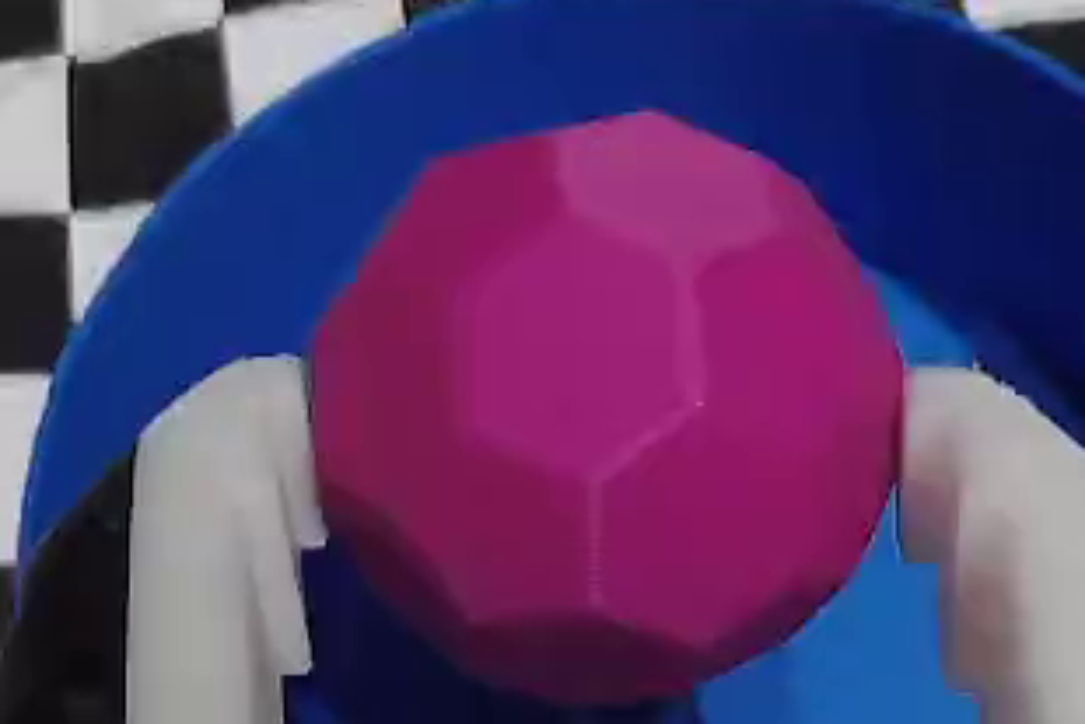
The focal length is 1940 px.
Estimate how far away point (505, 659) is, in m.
0.112
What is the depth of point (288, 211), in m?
0.167
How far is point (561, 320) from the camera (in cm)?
10.9
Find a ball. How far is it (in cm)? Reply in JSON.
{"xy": [607, 396], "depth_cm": 10.7}
